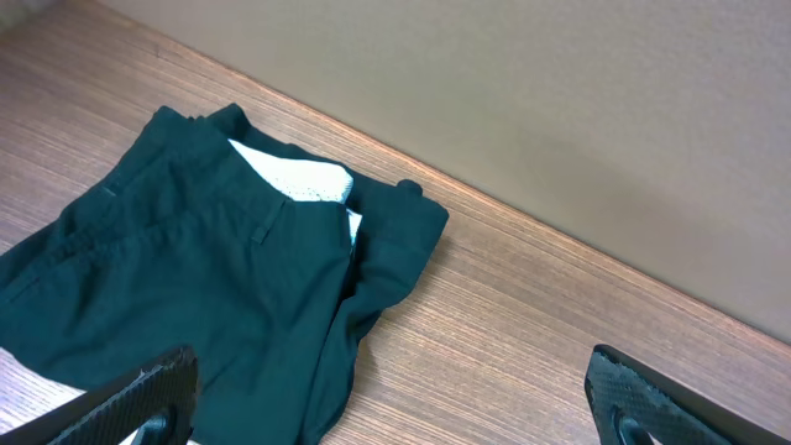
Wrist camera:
[INFO] lateral move to align with the black fabric at (182, 258) (cm; count right as positive): -17.5
[INFO] TCP to the black fabric at (182, 258) along tool axis (cm): 21.0
